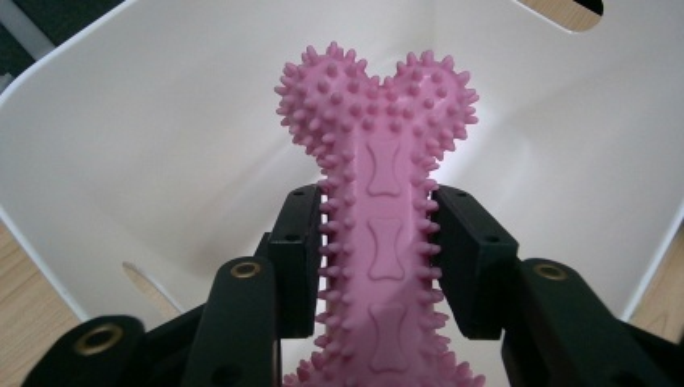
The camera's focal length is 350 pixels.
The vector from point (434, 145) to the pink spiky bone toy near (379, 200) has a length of 0.019 m.
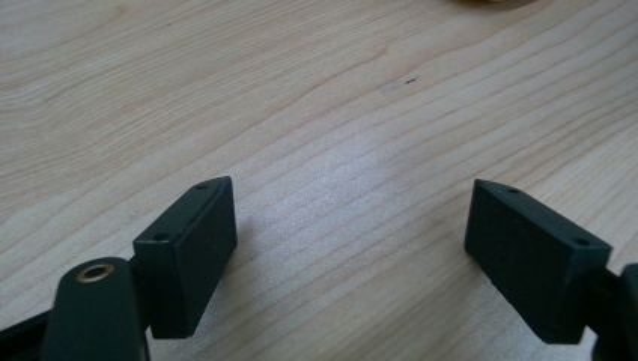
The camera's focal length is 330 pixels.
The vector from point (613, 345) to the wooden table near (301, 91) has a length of 0.119 m.
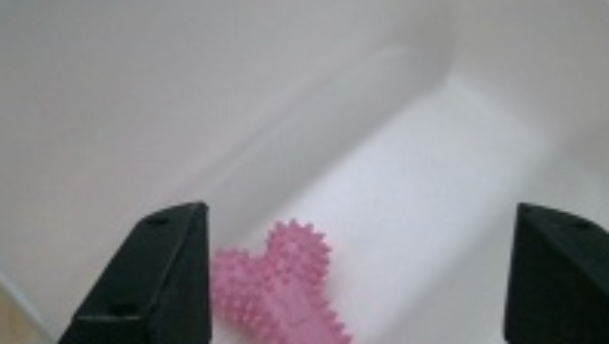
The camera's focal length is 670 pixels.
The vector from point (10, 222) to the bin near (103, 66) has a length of 0.061 m.
